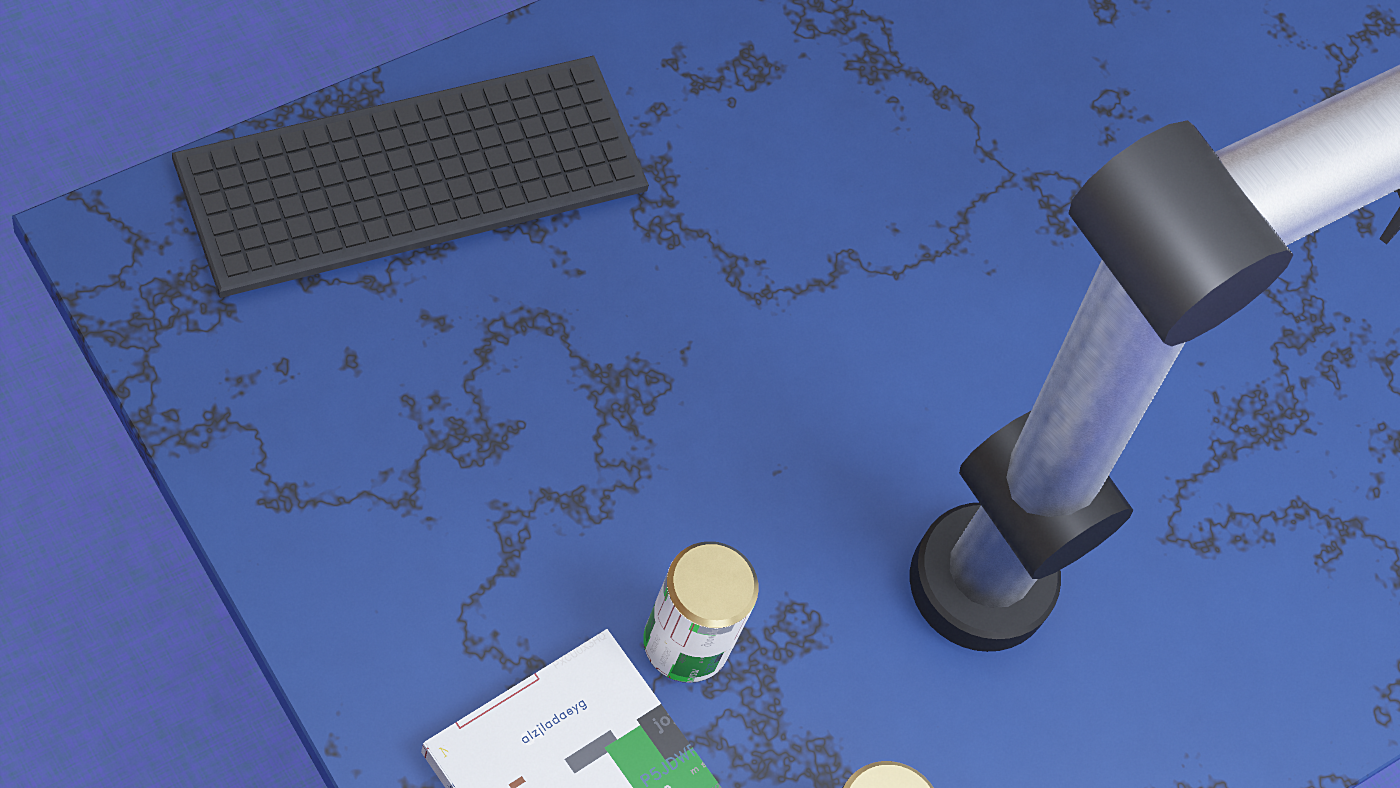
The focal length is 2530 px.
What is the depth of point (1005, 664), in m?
1.937
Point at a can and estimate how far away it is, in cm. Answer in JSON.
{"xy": [700, 611], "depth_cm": 178.1}
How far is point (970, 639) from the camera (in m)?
1.917
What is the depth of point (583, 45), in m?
2.123
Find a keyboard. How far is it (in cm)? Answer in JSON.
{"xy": [406, 175], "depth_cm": 201.9}
